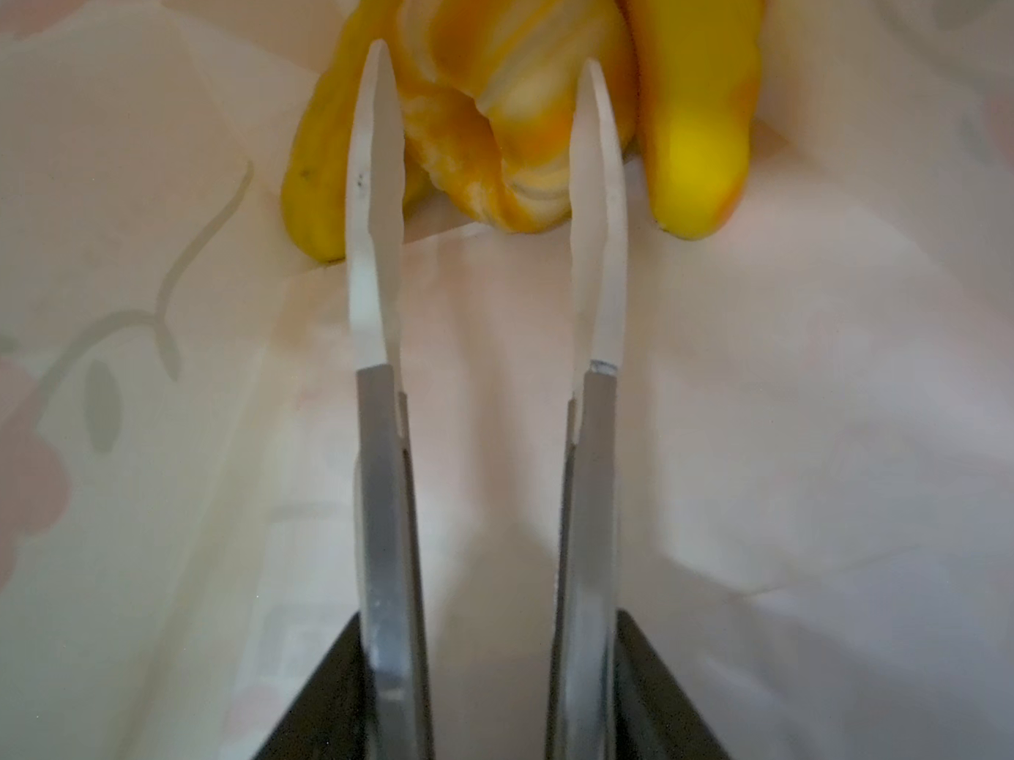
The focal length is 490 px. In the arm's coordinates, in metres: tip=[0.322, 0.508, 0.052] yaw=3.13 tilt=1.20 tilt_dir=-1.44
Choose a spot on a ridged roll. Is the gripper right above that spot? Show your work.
Ridged roll: pixel (468, 157)
Going straight down, the gripper lands at: (538, 673)
Gap right in the image ≈ -0.004 m
Gap up in the image ≈ 0.145 m
Image right, in the arm's axes = (cos(yaw), sin(yaw)) = (cos(3.13), sin(3.13)) = (-1.000, 0.012)
Image up, in the arm's axes = (-sin(yaw), cos(yaw)) = (-0.012, -1.000)
Move = gap right * image right + gap up * image up = -0.004 * (-1.000, 0.012) + 0.145 * (-0.012, -1.000) = (0.002, -0.145) m
Goal = tip + move = (0.322, 0.508) + (0.002, -0.145) = (0.324, 0.363) m
Length of the move = sqrt(0.002^2 + (-0.145)^2) = 0.145 m
Lined up (within 0.02 m)? 0.145 >= 0.02, so no
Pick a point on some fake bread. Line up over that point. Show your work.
Fake bread: pixel (547, 69)
Going straight down, the gripper lands at: (538, 673)
Gap right in the image ≈ 0.031 m
Gap up in the image ≈ 0.135 m
Image right, in the arm's axes = (cos(yaw), sin(yaw)) = (cos(3.13), sin(3.13)) = (-1.000, 0.012)
Image up, in the arm's axes = (-sin(yaw), cos(yaw)) = (-0.012, -1.000)
Move = gap right * image right + gap up * image up = 0.031 * (-1.000, 0.012) + 0.135 * (-0.012, -1.000) = (-0.033, -0.135) m
Goal = tip + move = (0.322, 0.508) + (-0.033, -0.135) = (0.289, 0.373) m
Length of the move = sqrt((-0.033)^2 + (-0.135)^2) = 0.139 m
Already lined up (within 0.02 m)? 0.139 >= 0.02, so no
